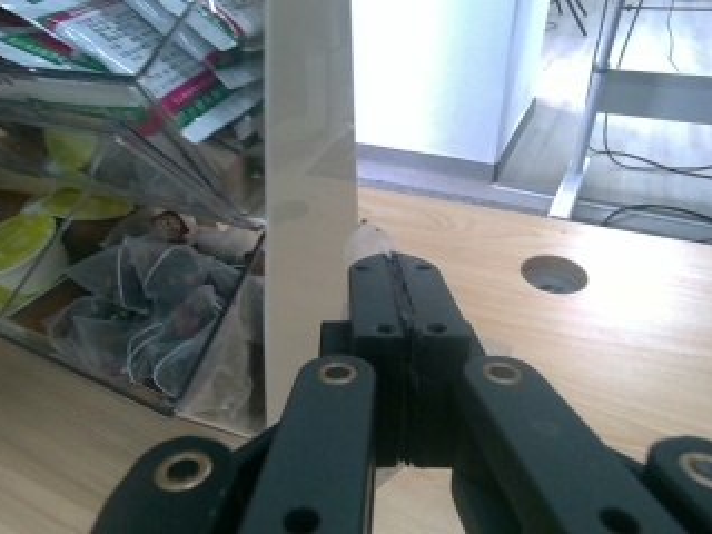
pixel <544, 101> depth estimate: 244.0cm
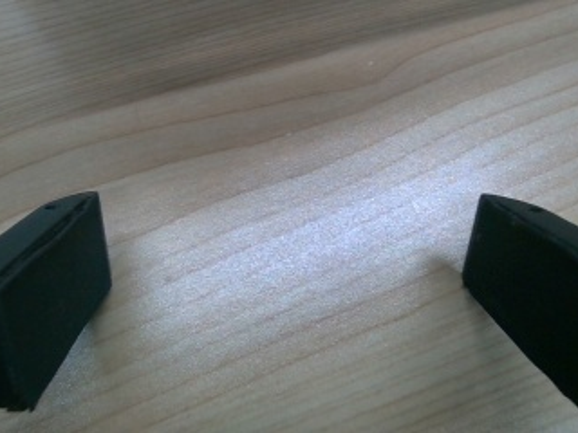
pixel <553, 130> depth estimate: 12.4cm
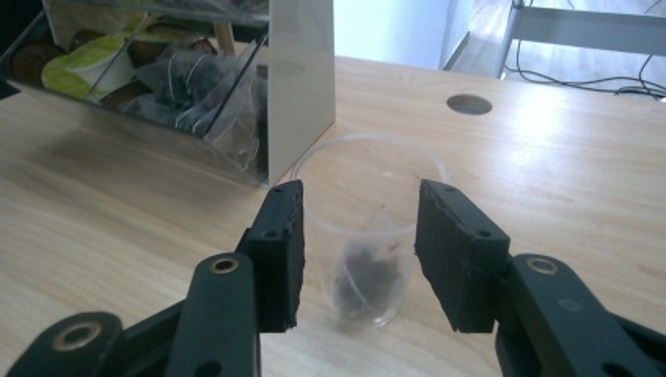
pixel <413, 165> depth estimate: 17.1cm
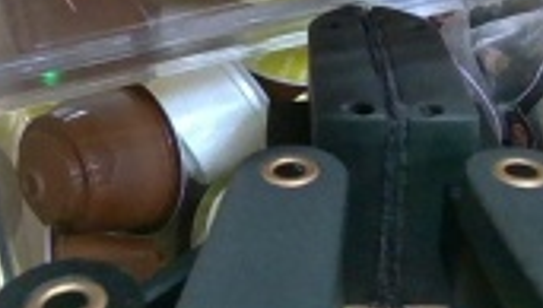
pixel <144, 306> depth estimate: 6.3cm
